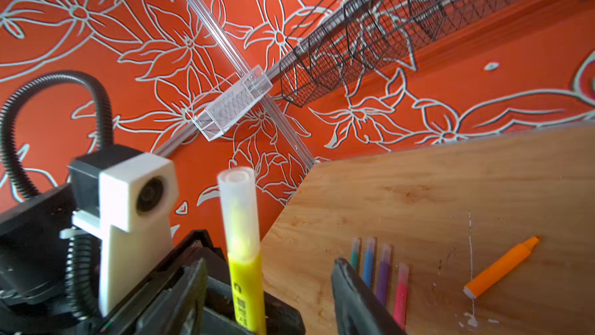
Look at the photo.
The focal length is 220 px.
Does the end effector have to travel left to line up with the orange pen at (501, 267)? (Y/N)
N
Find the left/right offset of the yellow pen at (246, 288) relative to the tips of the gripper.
Left: 0.9 cm
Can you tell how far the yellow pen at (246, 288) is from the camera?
10.2 cm
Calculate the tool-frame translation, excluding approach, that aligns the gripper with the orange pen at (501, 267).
Right: 31.3 cm / down: 18.6 cm
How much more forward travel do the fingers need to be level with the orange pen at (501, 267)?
13.1 cm
